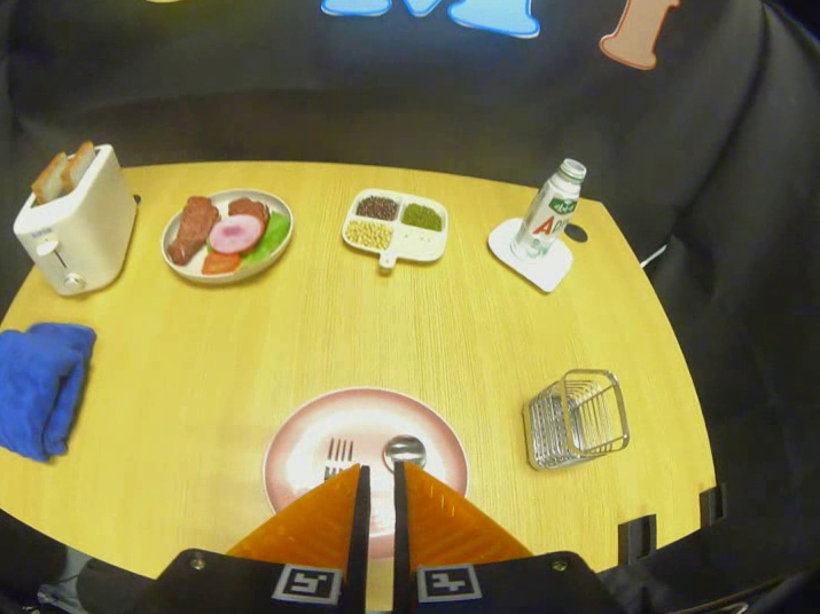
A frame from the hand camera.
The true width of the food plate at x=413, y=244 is 16 centimetres.
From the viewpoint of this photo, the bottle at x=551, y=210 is 48 centimetres away.
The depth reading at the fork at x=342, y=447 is 35 centimetres.
